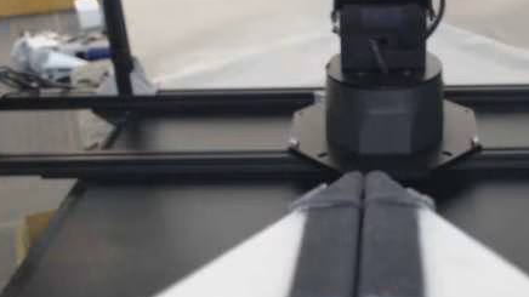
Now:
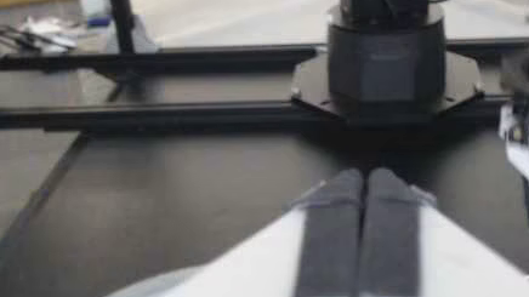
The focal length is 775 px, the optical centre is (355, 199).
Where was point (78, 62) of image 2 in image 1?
[76, 102]
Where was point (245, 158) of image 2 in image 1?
[243, 211]
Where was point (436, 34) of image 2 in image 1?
[434, 88]
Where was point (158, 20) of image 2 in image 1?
[156, 59]
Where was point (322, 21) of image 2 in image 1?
[321, 64]
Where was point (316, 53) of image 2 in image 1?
[314, 100]
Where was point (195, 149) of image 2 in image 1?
[193, 201]
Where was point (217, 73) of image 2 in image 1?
[216, 116]
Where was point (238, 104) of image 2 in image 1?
[236, 154]
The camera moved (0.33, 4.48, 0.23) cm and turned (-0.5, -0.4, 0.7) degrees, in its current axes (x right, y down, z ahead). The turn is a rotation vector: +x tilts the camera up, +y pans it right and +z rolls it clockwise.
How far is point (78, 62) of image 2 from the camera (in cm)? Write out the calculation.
In image 1: (76, 102)
Lens distortion: small
Corrected for the turn = (76, 102) rotated by (0.5, 0.4, -0.7) degrees = (81, 99)
Parallax in y = 99 - 62 = 37 px
Pixels from centre = 99 - 199 = -100 px
Depth = (focal length * move down - pixels from centre * move ahead) / parallax = (775 * 4.48 - (-100) * 0.23) / 37 = (3472 - (-23)) / 37 = 3495 / 37 = 94.5 cm
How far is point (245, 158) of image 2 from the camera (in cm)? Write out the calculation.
In image 1: (243, 211)
Lens distortion: small
Corrected for the turn = (243, 211) rotated by (0.5, 0.4, -0.7) degrees = (249, 206)
Parallax in y = 206 - 158 = 48 px
Pixels from centre = 206 - 199 = 7 px
Depth = (focal length * move down - pixels from centre * move ahead) / parallax = (775 * 4.48 - 7 * 0.23) / 48 = (3472 - 1.61) / 48 = 3470.39 / 48 = 72.3 cm
